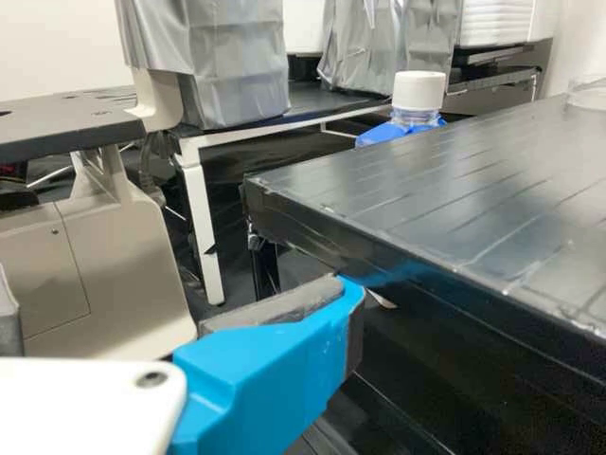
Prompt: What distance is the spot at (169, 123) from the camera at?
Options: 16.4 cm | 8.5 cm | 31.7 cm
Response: 31.7 cm

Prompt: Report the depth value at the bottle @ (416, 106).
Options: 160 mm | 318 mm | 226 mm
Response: 318 mm

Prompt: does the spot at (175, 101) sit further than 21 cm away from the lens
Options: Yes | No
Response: Yes

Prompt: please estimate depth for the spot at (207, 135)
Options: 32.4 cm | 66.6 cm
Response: 32.4 cm

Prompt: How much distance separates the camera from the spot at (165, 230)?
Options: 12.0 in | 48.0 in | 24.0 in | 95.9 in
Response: 12.0 in

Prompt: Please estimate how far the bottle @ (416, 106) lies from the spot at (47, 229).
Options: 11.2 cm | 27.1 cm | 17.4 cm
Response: 27.1 cm

